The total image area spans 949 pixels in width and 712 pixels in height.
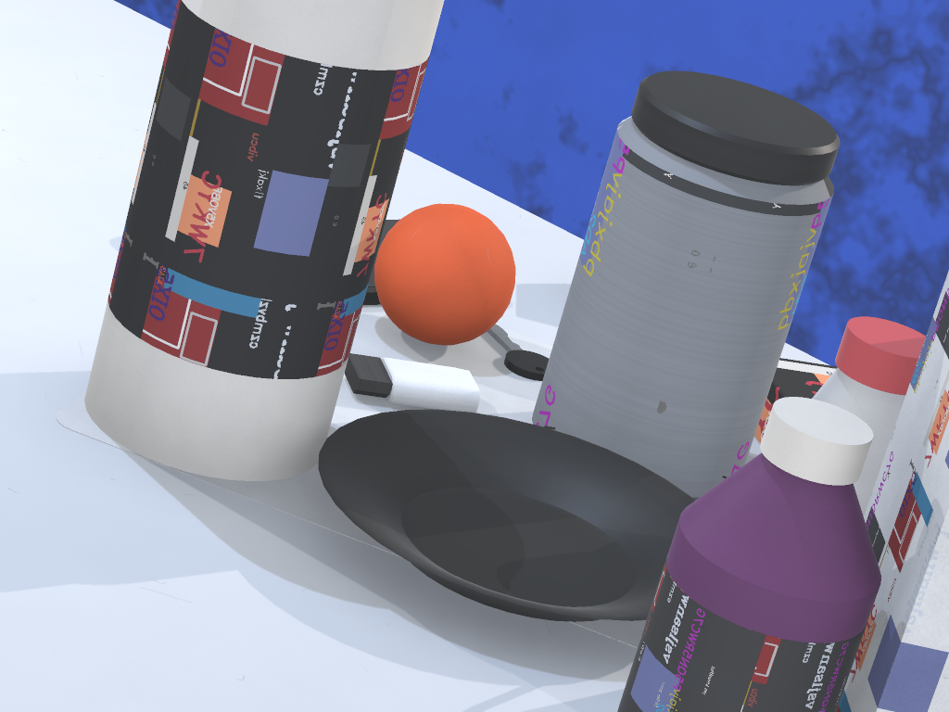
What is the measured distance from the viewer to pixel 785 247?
1.096m

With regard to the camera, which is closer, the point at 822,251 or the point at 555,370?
the point at 555,370

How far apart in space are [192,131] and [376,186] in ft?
0.217

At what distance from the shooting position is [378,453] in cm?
107.4

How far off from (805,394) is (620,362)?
0.122 meters

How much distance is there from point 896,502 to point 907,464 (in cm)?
1.2

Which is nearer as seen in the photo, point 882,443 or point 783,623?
point 783,623

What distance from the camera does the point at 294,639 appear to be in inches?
37.80

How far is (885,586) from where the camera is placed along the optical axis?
2.938 ft

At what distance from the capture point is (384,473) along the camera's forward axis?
3.502ft

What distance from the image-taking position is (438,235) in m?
1.189

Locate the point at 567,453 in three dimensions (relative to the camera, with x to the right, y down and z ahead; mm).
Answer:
(34, 36, 1113)

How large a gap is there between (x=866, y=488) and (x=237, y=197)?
23.2 cm

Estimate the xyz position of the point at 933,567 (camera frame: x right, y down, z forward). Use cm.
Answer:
(13.1, 6.0, 86.0)

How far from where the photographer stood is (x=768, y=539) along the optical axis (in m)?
0.858

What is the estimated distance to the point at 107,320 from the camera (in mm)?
1062
